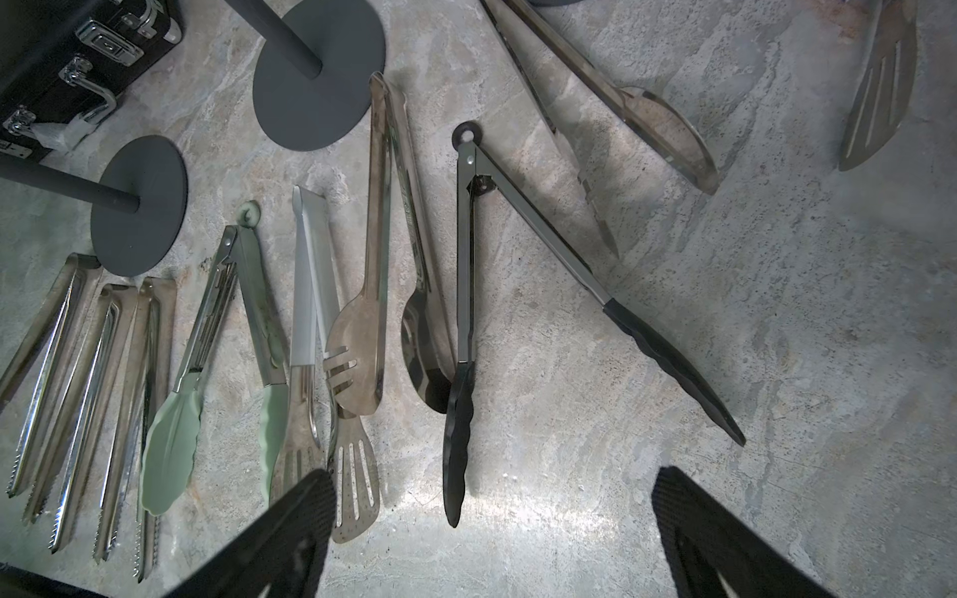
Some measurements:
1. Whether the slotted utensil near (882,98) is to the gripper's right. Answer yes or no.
yes
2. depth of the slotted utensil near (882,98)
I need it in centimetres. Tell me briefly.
The depth is 18.3cm.
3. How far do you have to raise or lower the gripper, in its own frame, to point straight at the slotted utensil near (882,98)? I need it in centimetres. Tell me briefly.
Looks like 9.6cm up.
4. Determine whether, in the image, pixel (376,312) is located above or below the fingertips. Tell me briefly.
In the image, pixel (376,312) is above the fingertips.
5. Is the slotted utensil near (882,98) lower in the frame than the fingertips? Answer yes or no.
No.
